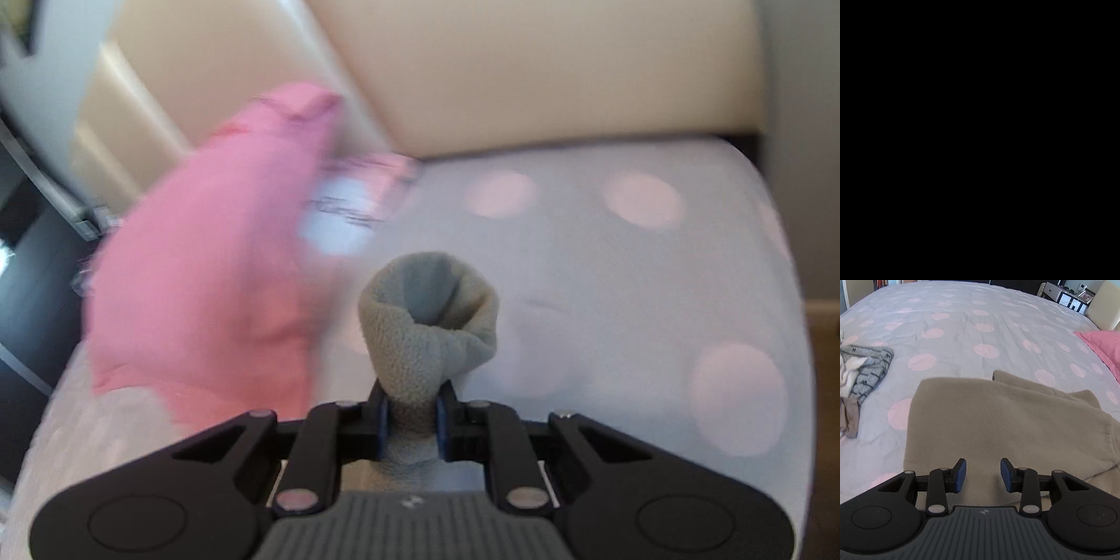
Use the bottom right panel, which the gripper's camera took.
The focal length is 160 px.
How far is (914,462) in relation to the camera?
0.696 feet

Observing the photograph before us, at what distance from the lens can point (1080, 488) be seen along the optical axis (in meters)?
0.071

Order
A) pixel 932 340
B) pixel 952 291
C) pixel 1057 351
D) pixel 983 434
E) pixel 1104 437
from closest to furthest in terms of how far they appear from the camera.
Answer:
1. pixel 983 434
2. pixel 1104 437
3. pixel 932 340
4. pixel 1057 351
5. pixel 952 291

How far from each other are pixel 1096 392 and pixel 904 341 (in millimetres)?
644

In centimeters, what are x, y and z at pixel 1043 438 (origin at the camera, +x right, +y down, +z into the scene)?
(10.1, 3.0, 24.2)

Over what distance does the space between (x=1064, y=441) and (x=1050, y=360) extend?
1.104ft

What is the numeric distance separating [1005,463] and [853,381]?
36.1 cm

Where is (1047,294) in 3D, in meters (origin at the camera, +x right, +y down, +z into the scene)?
(0.743, -1.412, 1.277)

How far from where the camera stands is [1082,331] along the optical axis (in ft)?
2.495

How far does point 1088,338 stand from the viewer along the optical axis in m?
0.657

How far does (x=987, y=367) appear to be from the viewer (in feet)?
1.287

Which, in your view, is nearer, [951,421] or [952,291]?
[951,421]

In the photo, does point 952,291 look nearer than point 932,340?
No

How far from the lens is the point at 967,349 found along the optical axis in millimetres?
422

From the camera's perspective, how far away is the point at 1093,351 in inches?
25.16

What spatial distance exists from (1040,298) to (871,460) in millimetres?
1473

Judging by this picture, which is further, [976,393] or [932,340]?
[932,340]

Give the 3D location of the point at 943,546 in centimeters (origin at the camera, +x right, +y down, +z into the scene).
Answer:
(-1.2, 4.2, 4.0)

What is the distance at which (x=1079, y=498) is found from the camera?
2.29 inches

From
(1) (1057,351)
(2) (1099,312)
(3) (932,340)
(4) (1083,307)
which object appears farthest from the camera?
(4) (1083,307)

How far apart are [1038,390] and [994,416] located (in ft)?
0.390

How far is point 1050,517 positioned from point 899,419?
0.291 m

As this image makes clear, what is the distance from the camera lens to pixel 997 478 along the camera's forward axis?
0.638 feet
